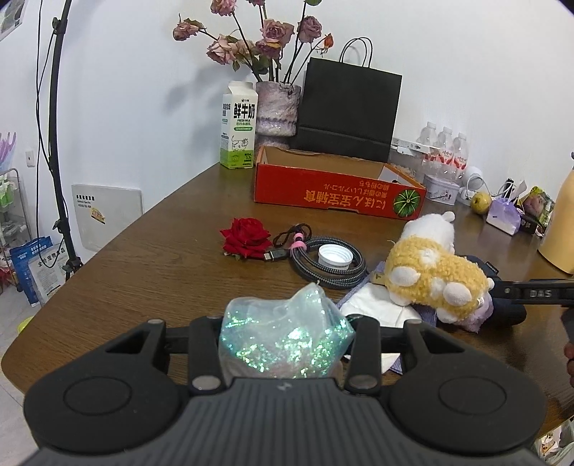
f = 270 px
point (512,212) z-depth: 53.5 centimeters.
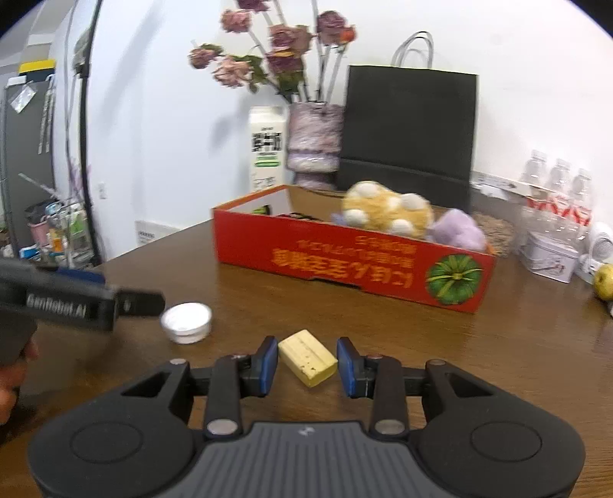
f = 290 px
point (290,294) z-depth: 29.9 centimeters.
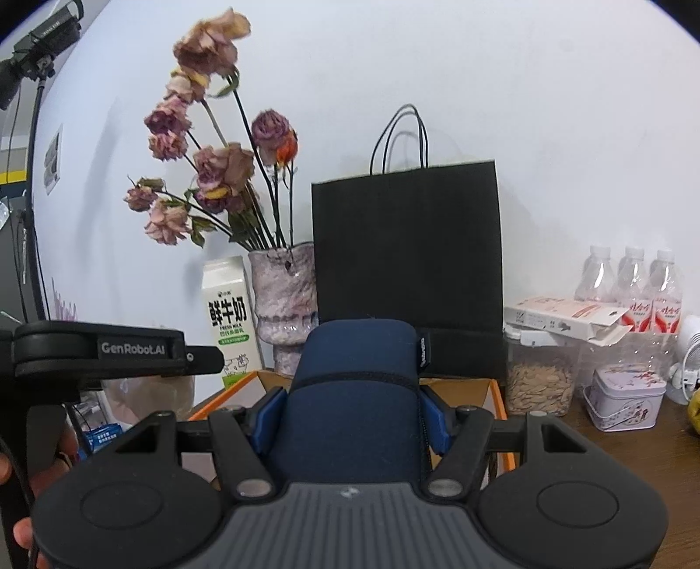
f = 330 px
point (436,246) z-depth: 36.8 centimeters.
